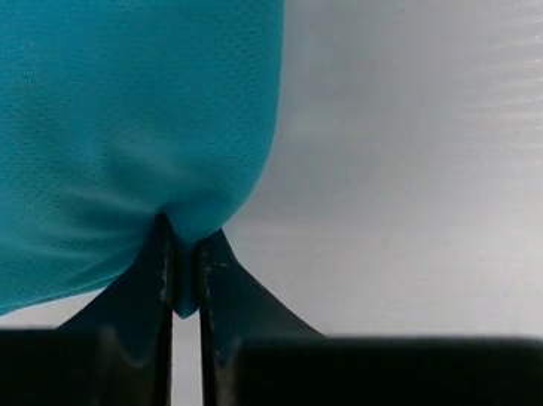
Query: what depth is pixel x=320, y=109 at
Result: ~0.134m.
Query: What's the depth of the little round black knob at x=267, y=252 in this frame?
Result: No little round black knob visible.
Query: Point to a teal t-shirt.
Result: x=57, y=21
Query: Looking at this photo, what's the depth of pixel x=142, y=17?
Result: ~0.112m.
